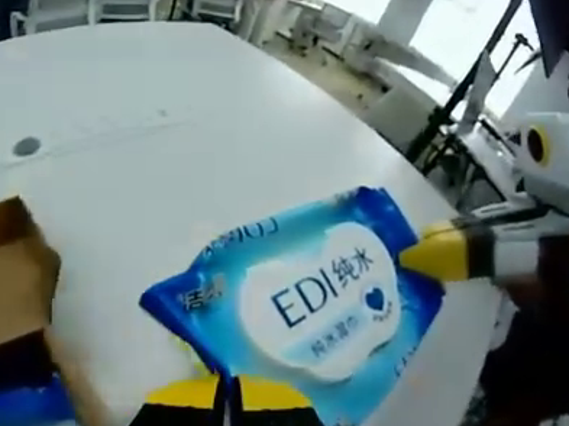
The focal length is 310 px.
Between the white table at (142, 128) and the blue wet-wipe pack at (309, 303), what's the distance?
Approximately 368 millimeters.
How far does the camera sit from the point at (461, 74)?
Approximately 3459 millimeters.
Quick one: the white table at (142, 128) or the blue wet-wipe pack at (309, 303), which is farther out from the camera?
The white table.
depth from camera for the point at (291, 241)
Approximately 159 millimeters.
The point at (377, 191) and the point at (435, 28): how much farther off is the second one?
Approximately 3193 millimeters.
